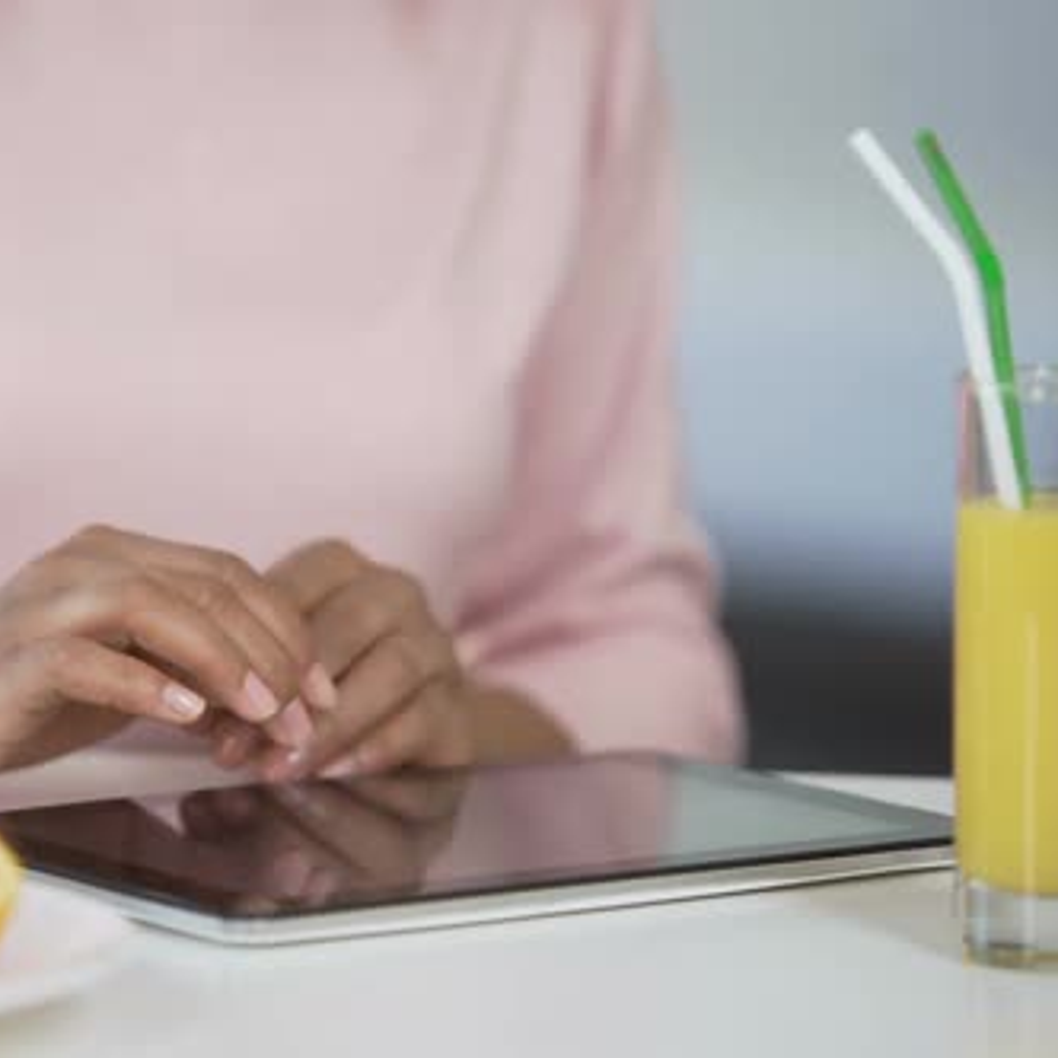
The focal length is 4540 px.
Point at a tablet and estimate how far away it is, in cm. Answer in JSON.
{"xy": [460, 842], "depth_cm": 125.4}
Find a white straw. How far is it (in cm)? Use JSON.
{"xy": [963, 310], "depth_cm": 112.7}
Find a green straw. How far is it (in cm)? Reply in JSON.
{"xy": [989, 294], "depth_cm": 113.1}
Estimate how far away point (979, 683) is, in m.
1.14
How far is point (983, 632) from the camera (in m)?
1.14
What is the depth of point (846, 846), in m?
1.25
